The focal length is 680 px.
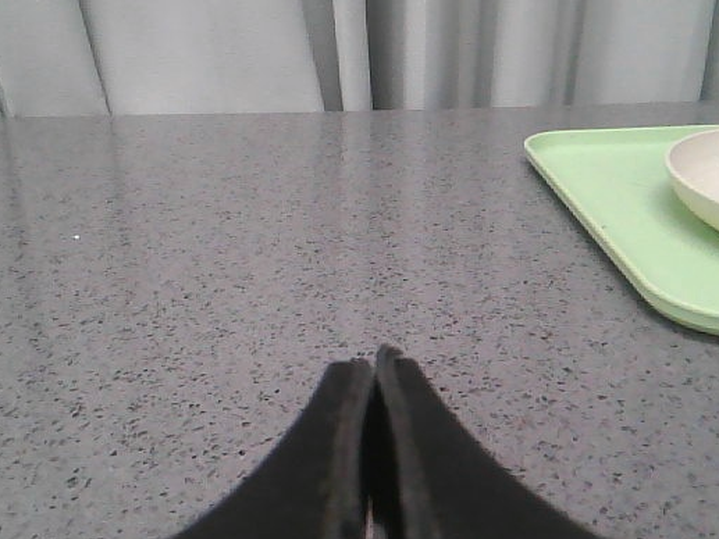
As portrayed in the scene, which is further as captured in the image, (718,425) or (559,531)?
(718,425)

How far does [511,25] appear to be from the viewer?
0.604 metres

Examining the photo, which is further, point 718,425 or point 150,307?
point 150,307

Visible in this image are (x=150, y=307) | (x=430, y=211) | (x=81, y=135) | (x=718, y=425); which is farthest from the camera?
(x=81, y=135)

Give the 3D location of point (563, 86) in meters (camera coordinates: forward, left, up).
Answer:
(0.649, -0.196, 0.176)

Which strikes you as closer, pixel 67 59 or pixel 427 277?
pixel 427 277

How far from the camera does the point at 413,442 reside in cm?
8.8

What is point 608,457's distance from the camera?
0.707 ft

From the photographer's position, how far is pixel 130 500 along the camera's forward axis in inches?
8.15

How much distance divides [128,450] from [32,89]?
1.622ft

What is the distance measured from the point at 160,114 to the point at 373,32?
20.9cm

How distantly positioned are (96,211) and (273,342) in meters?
0.196

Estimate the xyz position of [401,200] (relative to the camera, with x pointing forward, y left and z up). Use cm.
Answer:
(41.9, -2.6, 4.3)

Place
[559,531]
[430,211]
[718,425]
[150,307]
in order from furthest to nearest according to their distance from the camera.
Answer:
[430,211] > [150,307] > [718,425] > [559,531]

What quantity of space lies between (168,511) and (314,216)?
0.224 metres

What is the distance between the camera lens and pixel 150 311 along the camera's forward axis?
12.01 inches

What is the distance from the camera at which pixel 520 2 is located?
1.943 feet

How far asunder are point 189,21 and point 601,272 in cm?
43.2

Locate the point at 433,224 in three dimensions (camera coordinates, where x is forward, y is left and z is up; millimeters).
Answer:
(384, -42, 26)

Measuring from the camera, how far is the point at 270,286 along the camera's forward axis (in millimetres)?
323

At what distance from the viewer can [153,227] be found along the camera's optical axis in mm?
392

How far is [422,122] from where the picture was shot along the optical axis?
58.0 centimetres

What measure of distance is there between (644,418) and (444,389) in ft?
0.222
